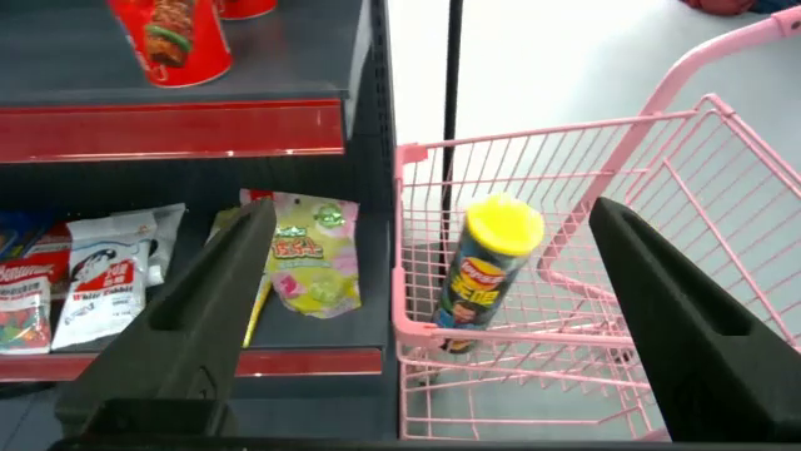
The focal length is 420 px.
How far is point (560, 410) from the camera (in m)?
1.034
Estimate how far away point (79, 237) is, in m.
0.721
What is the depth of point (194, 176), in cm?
76.6
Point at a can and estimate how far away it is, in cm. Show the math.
Position in the image: (502, 236)
Endpoints: (457, 249), (511, 283)
Apparent span = √((511 − 457)² + (283 − 249)²) = 64 px
Actual span ≈ 6.2 cm
Distance from the camera = focal length × actual span ÷ apparent span = 420 × 6.2 ÷ 64 = 40.7 cm
